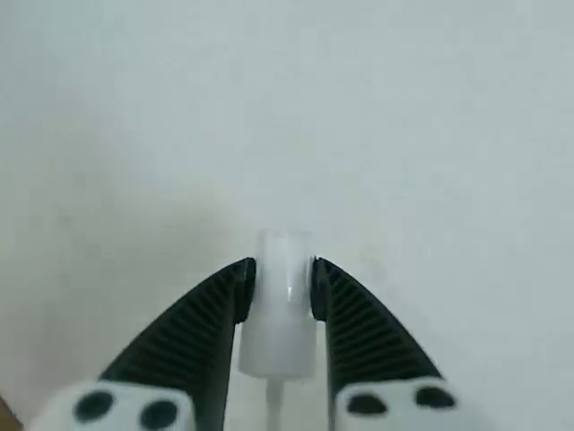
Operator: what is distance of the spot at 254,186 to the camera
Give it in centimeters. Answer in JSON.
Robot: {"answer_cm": 21.9}
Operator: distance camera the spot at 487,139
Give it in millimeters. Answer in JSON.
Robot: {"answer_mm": 207}
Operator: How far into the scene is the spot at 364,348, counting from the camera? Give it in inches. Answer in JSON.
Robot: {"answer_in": 3.6}
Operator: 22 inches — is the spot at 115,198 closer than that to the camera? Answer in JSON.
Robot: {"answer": true}
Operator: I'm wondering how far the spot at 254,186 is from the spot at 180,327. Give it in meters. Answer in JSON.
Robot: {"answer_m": 0.129}
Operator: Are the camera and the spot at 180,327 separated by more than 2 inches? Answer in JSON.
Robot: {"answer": true}
